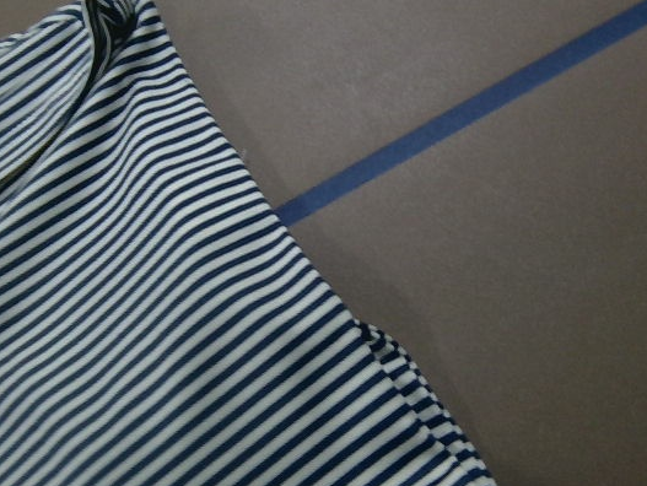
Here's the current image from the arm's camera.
d_depth(the spot at [81, 54], the spot at [95, 336]) (centimeters): 5
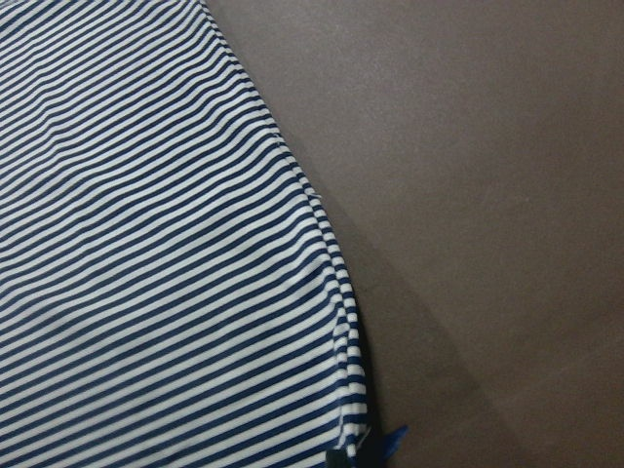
d_depth(the spot at [29, 329], the spot at [315, 356]) (centimeters): 4
